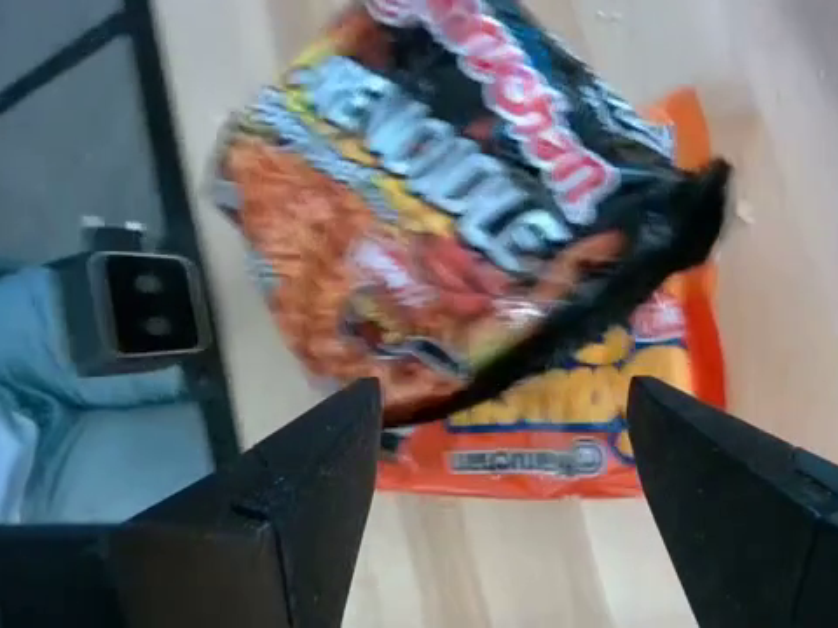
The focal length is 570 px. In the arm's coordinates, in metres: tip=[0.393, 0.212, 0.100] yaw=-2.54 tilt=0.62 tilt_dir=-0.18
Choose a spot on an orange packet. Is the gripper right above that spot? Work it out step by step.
Orange packet: at (610, 435)
Spot straight below the gripper: (590, 392)
Gap right in the image ≈ 0.004 m
Gap up in the image ≈ -0.011 m
Image right, in the arm's axes = (cos(yaw), sin(yaw)) = (cos(-2.54), sin(-2.54)) = (-0.824, -0.566)
Image up, in the arm's axes = (-sin(yaw), cos(yaw)) = (0.566, -0.824)
Move = gap right × image right + gap up × image up = 0.004 × (-0.824, -0.566) + (-0.011) × (0.566, -0.824) = (-0.010, 0.007) m
Goal = tip + move = (0.393, 0.212) + (-0.010, 0.007) = (0.383, 0.219) m
Distance to move = √((-0.010)² + 0.007²) = 0.012 m
Lined up (within 0.02 m)? 0.012 < 0.02, so yes
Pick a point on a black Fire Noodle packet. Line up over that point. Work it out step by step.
Black Fire Noodle packet: at (432, 192)
Spot straight below the gripper: (590, 392)
Gap right in the image ≈ -0.029 m
Gap up in the image ≈ 0.050 m
Image right, in the arm's axes = (cos(yaw), sin(yaw)) = (cos(-2.54), sin(-2.54)) = (-0.824, -0.566)
Image up, in the arm's axes = (-sin(yaw), cos(yaw)) = (0.566, -0.824)
Move = gap right × image right + gap up × image up = -0.029 × (-0.824, -0.566) + 0.050 × (0.566, -0.824) = (0.052, -0.025) m
Goal = tip + move = (0.393, 0.212) + (0.052, -0.025) = (0.445, 0.187) m
Distance to move = √(0.052² + (-0.025)²) = 0.058 m
Lined up before moving (within 0.02 m)? 0.058 ≥ 0.02, so no
